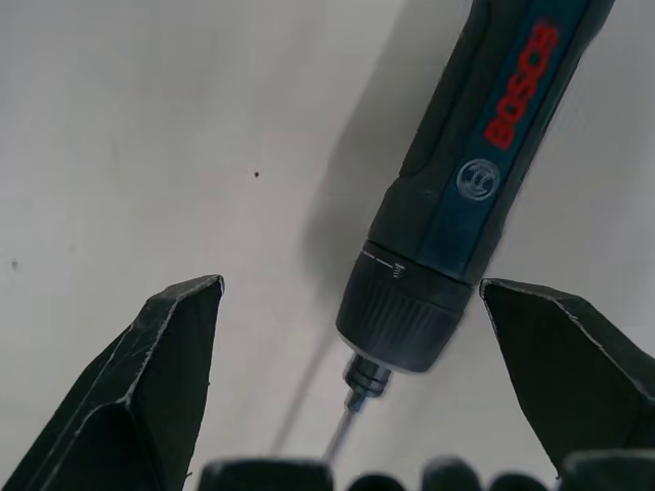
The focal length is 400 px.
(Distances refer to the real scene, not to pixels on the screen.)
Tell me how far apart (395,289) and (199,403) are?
54mm

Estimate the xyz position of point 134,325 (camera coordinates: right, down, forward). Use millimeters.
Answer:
(-34, 15, 70)

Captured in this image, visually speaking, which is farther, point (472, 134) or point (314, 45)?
point (314, 45)

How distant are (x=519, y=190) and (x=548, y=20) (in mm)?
45

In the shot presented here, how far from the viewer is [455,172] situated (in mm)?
103

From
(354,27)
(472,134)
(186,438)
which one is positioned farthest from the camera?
(354,27)

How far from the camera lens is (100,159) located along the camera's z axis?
14.4 cm

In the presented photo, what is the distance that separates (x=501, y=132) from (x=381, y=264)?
0.151ft

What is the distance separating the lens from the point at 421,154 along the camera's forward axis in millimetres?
106

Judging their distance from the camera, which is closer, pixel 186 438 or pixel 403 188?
pixel 186 438

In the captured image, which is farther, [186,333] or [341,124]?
[341,124]

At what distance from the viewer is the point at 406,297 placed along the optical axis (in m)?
0.10

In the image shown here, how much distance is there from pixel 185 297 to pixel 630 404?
0.08m

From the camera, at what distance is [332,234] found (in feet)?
0.47

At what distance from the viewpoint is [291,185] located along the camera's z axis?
5.64 inches

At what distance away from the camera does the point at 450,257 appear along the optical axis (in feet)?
0.34

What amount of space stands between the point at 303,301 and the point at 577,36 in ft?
0.37

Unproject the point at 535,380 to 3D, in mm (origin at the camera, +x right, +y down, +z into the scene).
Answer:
(43, 29, 83)

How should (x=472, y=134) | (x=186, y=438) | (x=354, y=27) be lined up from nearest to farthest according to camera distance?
(x=186, y=438) < (x=472, y=134) < (x=354, y=27)

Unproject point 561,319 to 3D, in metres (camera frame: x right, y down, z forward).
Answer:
(0.043, 0.015, 0.074)

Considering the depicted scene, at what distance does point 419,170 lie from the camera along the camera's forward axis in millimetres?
106

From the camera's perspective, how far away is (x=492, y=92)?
0.10m

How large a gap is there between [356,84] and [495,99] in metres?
0.05
